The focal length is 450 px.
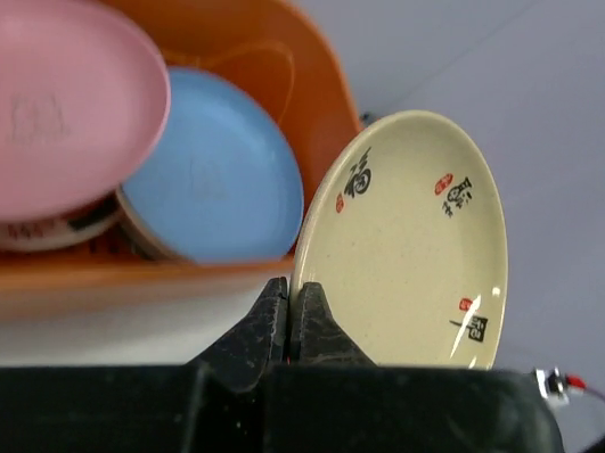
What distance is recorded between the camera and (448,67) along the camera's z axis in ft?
2.340

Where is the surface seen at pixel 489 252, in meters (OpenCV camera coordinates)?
(0.101, 0.014, 0.237)

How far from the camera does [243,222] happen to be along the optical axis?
1.432 feet

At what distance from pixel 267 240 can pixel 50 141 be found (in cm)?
20.0

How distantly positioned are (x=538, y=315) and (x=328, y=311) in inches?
24.97

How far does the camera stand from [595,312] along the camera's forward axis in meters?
0.585

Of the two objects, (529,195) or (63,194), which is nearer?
(63,194)

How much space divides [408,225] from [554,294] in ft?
1.734

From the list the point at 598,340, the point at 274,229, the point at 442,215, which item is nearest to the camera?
the point at 442,215

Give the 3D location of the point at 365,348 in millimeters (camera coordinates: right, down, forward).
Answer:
(27, 52, 189)

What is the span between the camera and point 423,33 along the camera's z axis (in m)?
0.611

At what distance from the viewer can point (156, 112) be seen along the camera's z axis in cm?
35.3

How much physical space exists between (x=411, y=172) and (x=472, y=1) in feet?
1.616

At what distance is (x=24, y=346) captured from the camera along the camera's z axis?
1.127 feet

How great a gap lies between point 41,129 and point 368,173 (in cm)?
26.4

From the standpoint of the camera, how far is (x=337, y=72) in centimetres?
46.2

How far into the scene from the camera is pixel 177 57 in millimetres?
460

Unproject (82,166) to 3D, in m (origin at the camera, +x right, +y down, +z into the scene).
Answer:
(-0.156, -0.042, 0.321)

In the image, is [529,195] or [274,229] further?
[529,195]

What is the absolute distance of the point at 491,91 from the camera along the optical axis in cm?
67.5

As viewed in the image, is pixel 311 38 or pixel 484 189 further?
pixel 311 38

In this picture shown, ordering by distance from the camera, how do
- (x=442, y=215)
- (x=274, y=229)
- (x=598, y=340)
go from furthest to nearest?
(x=598, y=340) → (x=274, y=229) → (x=442, y=215)

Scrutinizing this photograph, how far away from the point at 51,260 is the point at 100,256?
0.120ft
